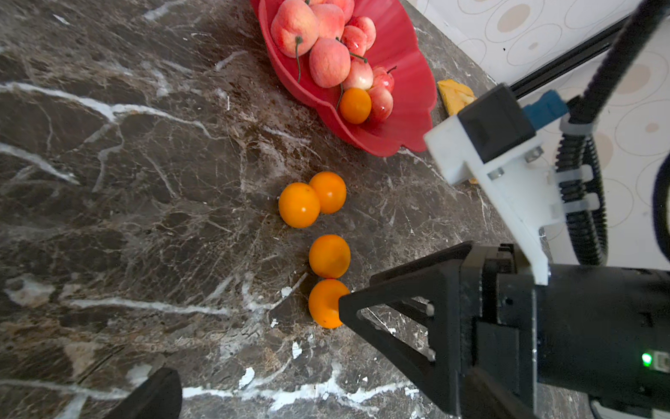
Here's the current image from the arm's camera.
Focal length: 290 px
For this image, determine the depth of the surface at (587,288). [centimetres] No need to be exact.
13

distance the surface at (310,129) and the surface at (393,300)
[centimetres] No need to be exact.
18

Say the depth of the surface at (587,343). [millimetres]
127

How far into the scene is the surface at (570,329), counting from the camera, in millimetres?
130

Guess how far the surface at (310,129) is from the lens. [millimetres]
280

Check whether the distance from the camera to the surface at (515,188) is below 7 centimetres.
No.

